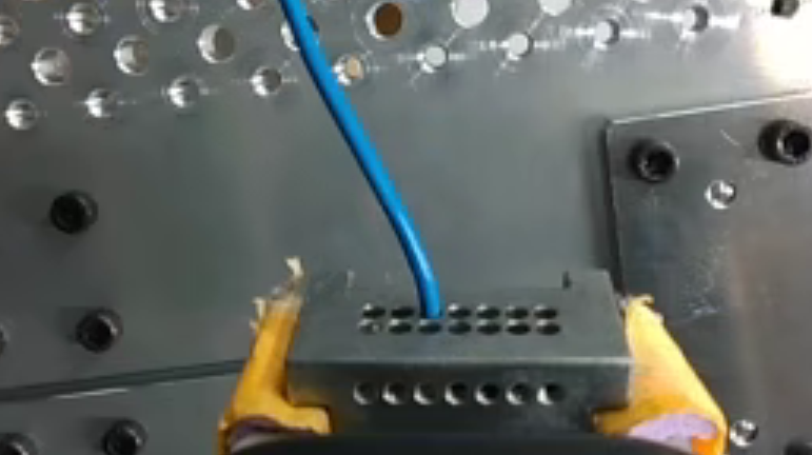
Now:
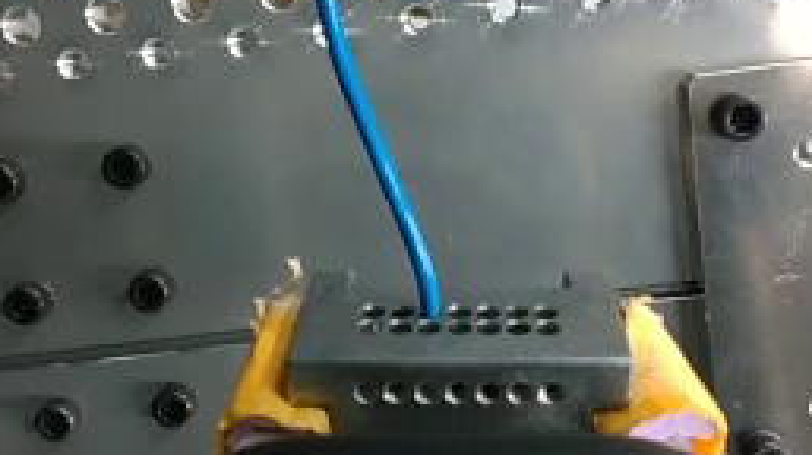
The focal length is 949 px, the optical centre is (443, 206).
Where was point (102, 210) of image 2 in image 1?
[52, 252]
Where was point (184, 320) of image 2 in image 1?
[130, 358]
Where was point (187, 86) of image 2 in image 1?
[133, 134]
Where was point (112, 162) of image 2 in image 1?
[60, 208]
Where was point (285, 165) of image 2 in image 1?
[227, 209]
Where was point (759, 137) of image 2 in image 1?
[673, 179]
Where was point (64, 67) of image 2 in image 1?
[14, 117]
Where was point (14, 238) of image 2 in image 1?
out of view
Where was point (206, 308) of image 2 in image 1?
[152, 346]
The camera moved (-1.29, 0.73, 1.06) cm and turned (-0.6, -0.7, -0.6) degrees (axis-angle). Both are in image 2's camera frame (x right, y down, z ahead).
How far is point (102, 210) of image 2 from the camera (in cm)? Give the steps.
In image 1: (52, 252)
Lens distortion: small
Corrected for the turn = (52, 252) rotated by (0.6, 0.7, 0.6) degrees = (65, 238)
Shift in x = 65 − 102 = -37 px
Pixels from centre = 65 − 443 = -378 px
Depth = (focal length × move right − pixels from centre × move ahead) ÷ shift = (949 × (-1.29) − (-378) × 1.06) ÷ (-37) = (-1224.21 − (-400.68)) ÷ (-37) = -823.53 ÷ (-37) = 22.3 cm
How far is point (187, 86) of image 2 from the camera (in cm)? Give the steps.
In image 1: (133, 134)
Lens distortion: small
Corrected for the turn = (133, 134) rotated by (0.6, 0.7, 0.6) degrees = (146, 121)
Shift in x = 146 − 187 = -41 px
Pixels from centre = 146 − 443 = -297 px
Depth = (focal length × move right − pixels from centre × move ahead) ÷ shift = (949 × (-1.29) − (-297) × 1.06) ÷ (-41) = (-1224.21 − (-314.82)) ÷ (-41) = -909.39 ÷ (-41) = 22.2 cm
